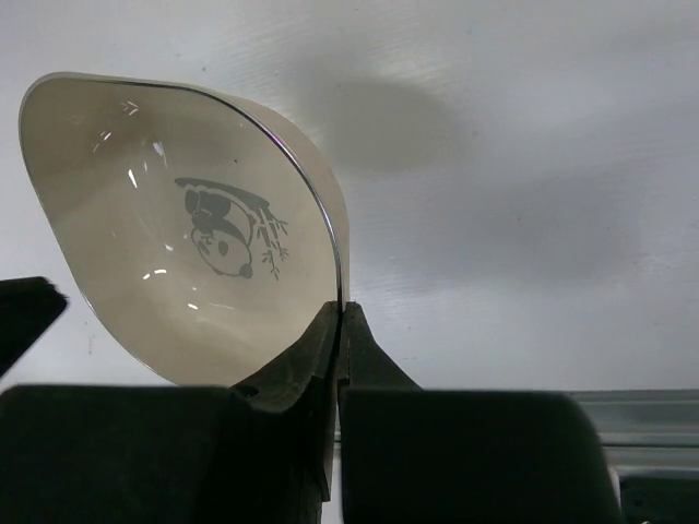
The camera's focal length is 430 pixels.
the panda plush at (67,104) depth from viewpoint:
not in this picture
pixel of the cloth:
not in frame
